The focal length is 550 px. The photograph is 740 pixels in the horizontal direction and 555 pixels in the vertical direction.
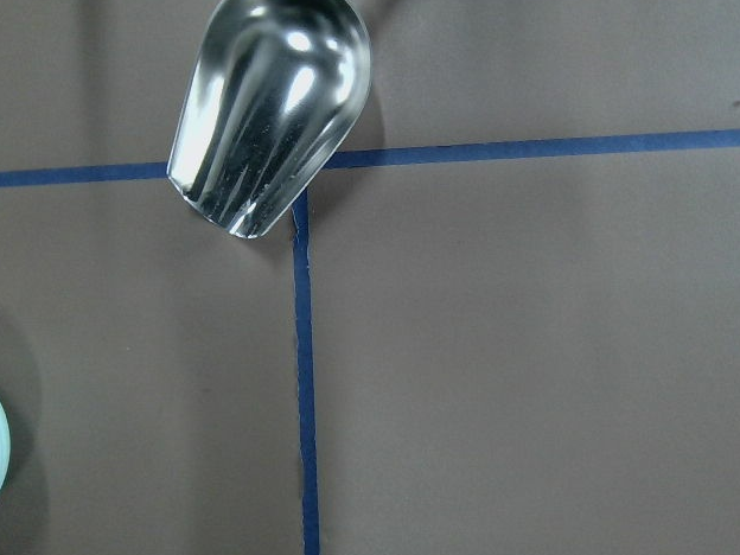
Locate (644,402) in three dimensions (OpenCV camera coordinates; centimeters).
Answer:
(16.1, 7.4, 32.0)

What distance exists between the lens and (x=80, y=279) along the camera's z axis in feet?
1.152

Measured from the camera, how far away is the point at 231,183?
1.066 feet

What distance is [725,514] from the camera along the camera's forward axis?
316mm

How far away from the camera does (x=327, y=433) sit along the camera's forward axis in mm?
337

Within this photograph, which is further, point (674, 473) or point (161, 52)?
point (161, 52)

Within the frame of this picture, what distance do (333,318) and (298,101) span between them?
5.07 inches

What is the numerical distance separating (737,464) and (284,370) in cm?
27.3

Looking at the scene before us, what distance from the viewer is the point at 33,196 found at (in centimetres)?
35.4

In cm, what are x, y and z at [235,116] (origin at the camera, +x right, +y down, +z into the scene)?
(-7.7, -9.2, 31.5)

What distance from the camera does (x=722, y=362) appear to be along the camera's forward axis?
12.46 inches

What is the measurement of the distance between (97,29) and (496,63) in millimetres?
251

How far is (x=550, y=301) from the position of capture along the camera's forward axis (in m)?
0.325

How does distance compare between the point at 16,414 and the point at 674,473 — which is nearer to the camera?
the point at 674,473

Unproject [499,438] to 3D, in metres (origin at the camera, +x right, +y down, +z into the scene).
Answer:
(0.078, 0.096, 0.327)

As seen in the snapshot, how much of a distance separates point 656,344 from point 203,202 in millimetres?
281

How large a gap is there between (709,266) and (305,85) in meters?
0.255

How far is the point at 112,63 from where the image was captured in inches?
13.72

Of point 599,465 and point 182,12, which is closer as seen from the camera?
point 599,465

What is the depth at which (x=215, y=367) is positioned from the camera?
343 mm

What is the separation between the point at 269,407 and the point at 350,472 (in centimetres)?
6.4
